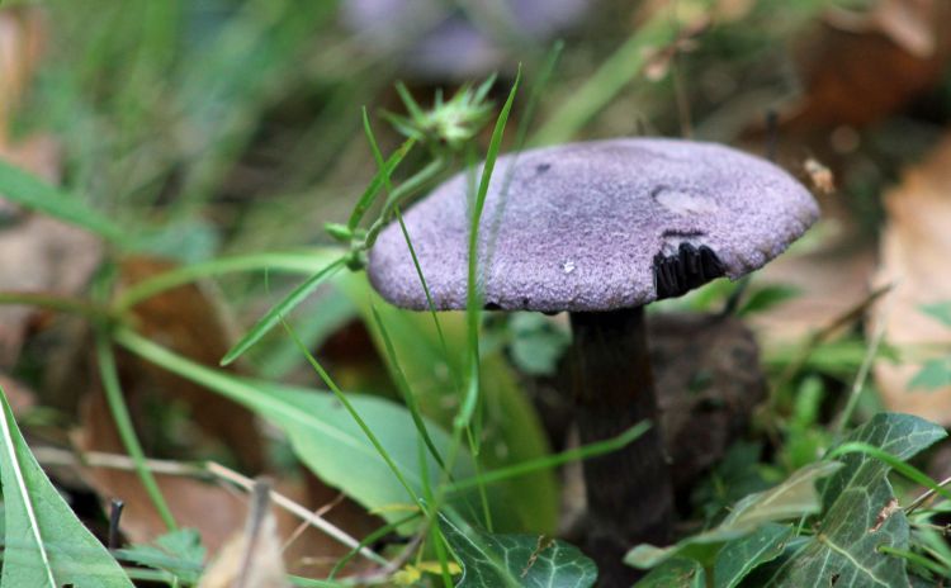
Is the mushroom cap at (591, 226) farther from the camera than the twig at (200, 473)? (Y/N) N.
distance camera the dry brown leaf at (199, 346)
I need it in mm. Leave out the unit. 355
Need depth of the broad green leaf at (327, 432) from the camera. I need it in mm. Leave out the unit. 305
